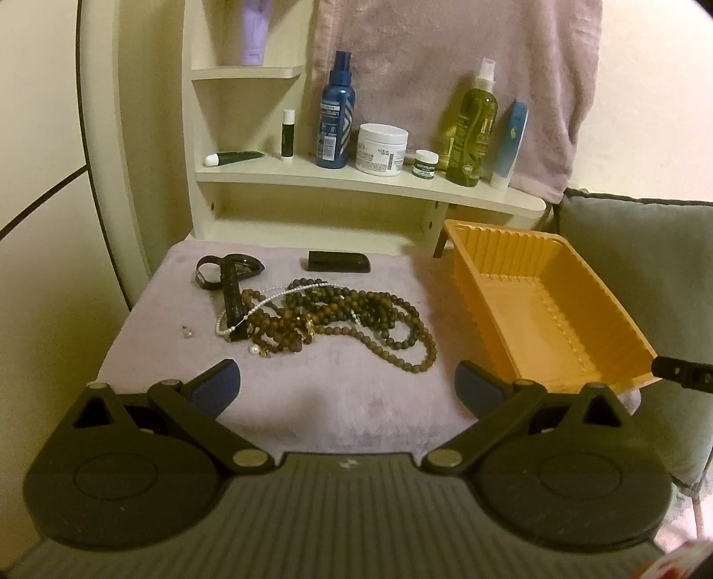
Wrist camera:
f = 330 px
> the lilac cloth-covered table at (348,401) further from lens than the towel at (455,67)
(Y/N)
N.
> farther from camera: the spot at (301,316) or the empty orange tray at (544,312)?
The empty orange tray at (544,312).
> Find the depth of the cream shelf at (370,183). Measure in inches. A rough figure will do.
Around 15 in.
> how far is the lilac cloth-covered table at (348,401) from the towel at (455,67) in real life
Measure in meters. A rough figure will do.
Around 0.41 m.
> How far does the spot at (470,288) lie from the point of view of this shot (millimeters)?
Around 352 mm.
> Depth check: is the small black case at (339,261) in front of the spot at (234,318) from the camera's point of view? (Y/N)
N.
